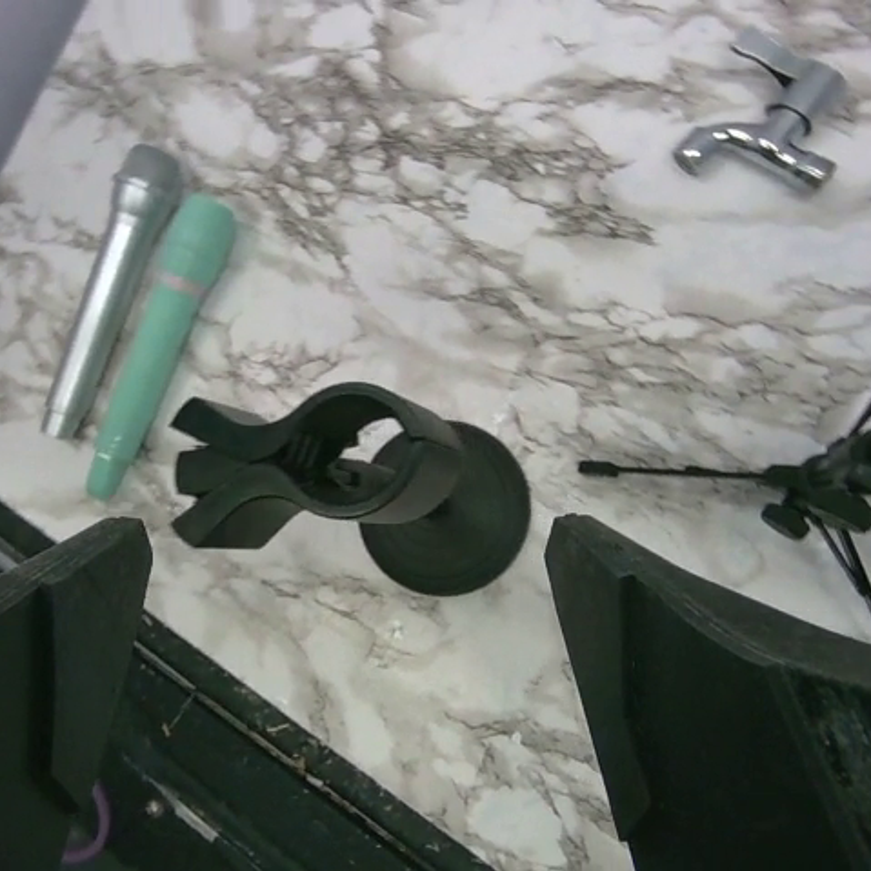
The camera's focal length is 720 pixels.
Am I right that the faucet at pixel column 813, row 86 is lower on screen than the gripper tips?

No.

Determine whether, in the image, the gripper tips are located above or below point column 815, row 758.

Above.

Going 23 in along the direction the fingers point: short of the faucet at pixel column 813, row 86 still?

No.

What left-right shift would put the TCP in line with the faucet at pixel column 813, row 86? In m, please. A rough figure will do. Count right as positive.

0.25

